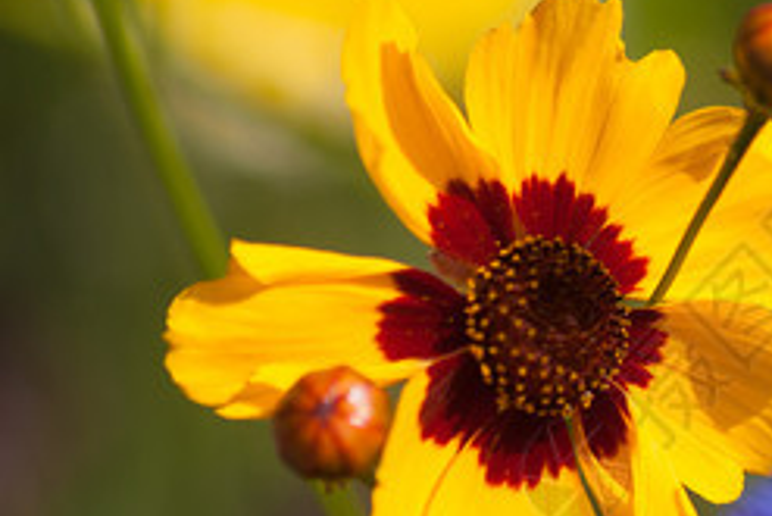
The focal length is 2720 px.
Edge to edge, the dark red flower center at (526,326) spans 0.015 m.
